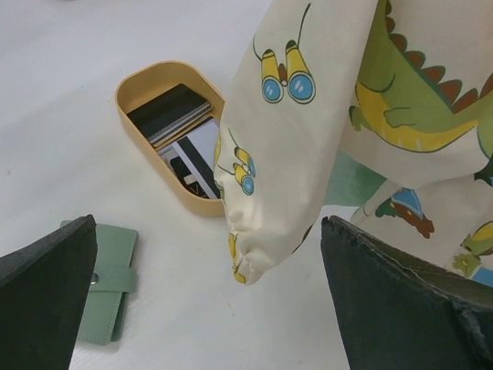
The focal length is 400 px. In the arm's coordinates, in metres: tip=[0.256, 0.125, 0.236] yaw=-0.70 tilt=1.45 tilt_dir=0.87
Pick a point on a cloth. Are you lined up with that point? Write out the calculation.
Cloth: at (422, 62)
Where the gripper would land if lowered vertically: (199, 337)
Error right in the picture ≈ 0.067 m
Error up in the picture ≈ 0.033 m
Picture right, in the arm's axes = (cos(yaw), sin(yaw)) = (cos(-0.70), sin(-0.70)) = (0.765, -0.644)
Picture up, in the arm's axes = (-sin(yaw), cos(yaw)) = (0.644, 0.765)
Move = error right * picture right + error up * picture up = 0.067 * (0.765, -0.644) + 0.033 * (0.644, 0.765) = (0.073, -0.018) m
New position = tip + move = (0.256, 0.125) + (0.073, -0.018) = (0.329, 0.107) m
Length of the move = sqrt(0.073^2 + (-0.018)^2) = 0.075 m
Lined up (within 0.02 m)? 0.075 >= 0.02, so no
